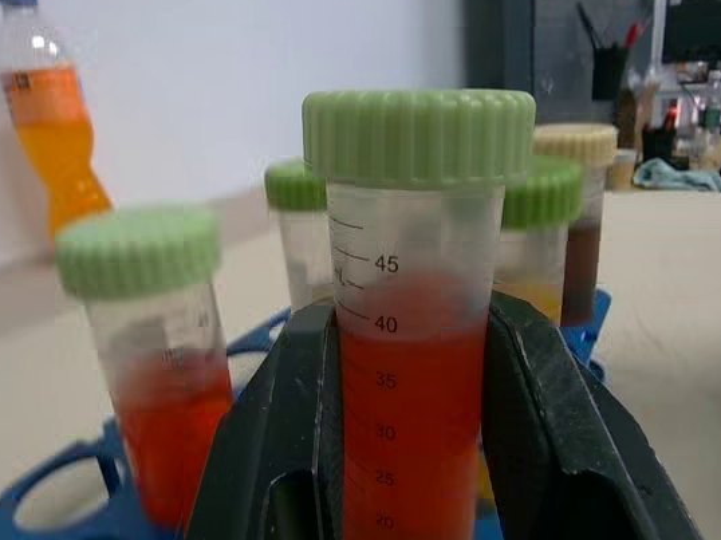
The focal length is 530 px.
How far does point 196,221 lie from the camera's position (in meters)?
0.122

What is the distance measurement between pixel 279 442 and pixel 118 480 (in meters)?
0.136

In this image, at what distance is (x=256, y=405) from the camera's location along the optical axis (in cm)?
6.8

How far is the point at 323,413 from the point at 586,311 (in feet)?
0.563

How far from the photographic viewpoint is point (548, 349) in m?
0.074

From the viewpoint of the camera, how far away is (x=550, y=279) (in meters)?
0.146

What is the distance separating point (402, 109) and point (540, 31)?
1.186 metres

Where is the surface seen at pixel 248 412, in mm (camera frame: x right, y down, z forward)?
(-14, 18, 67)

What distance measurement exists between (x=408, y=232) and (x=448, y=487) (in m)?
0.045

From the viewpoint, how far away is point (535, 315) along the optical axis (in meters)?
0.081

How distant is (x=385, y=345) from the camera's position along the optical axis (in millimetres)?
78

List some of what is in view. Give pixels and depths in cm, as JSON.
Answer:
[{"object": "green cap", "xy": [418, 140], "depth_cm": 6.5}]

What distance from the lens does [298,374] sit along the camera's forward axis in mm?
72

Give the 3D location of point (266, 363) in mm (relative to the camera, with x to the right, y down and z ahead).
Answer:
(-14, 13, 76)

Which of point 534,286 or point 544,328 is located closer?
point 544,328

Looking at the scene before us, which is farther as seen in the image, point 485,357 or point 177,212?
point 177,212

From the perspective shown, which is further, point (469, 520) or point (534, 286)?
point (534, 286)

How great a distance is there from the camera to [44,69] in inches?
17.13
